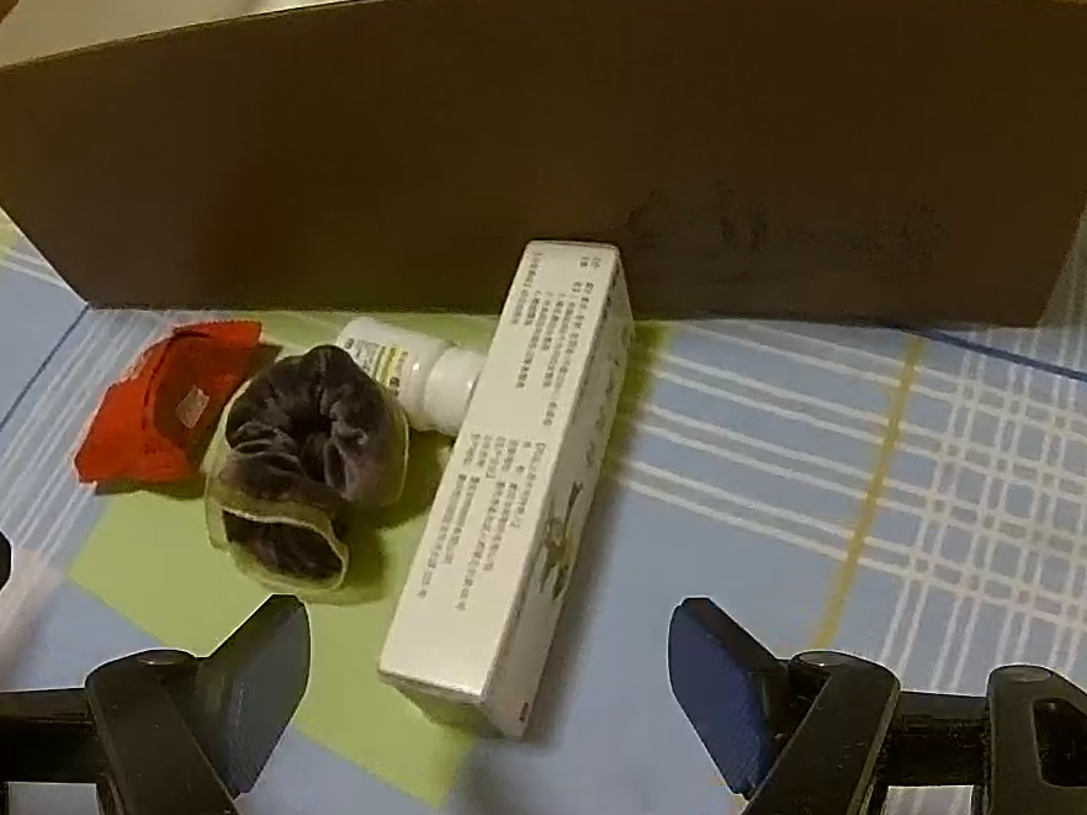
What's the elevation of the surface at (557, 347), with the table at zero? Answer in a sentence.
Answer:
It's 3.8 cm up.
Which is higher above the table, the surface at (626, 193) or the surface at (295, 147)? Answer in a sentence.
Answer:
The surface at (295, 147) is higher.
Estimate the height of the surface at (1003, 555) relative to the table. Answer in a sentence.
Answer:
Its height is 0.0 cm.
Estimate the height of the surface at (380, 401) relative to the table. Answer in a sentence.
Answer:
It's 3.1 cm up.
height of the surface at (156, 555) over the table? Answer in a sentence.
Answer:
Its height is 0.0 cm.
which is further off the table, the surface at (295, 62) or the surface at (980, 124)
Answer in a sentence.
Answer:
It's the surface at (295, 62).
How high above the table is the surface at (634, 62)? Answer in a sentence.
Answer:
It's 9.7 cm up.
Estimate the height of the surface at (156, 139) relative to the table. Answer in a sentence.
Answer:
It's 8.4 cm up.
